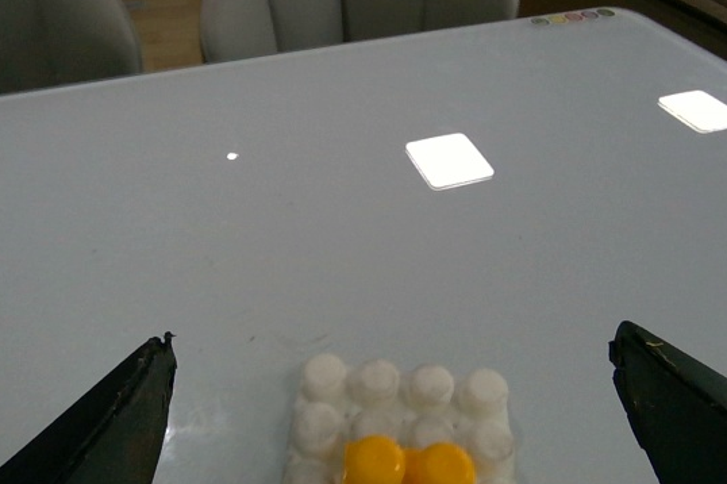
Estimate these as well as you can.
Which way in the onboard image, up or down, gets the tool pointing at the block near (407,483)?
It has to go down to point at the block near (407,483).
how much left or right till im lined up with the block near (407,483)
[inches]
Roughly 1.0 inches right for the block near (407,483).
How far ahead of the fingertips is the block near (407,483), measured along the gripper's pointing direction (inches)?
It's 2.9 inches.
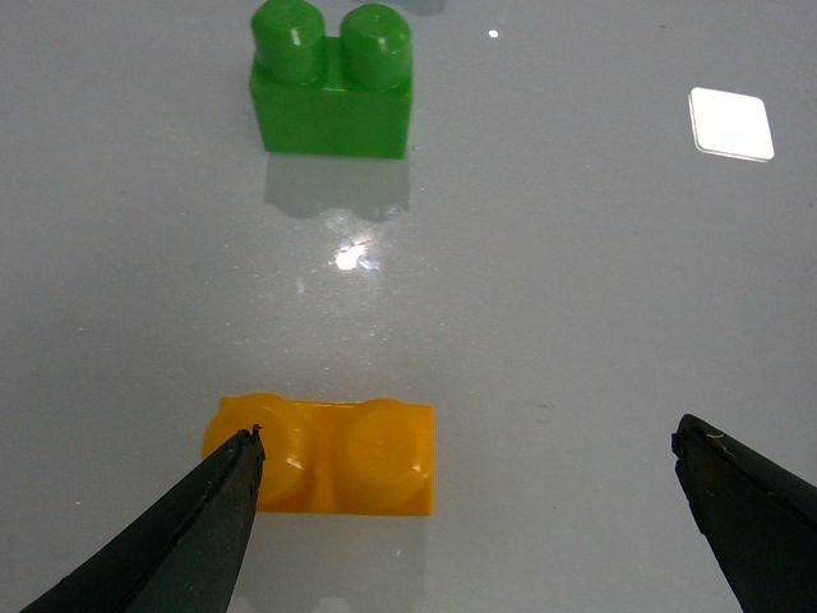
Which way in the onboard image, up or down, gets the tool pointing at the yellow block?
It has to go down to point at the yellow block.
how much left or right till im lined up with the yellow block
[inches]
Roughly 1.2 inches left for the yellow block.
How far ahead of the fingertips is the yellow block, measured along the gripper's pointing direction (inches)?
It's 0.8 inches.
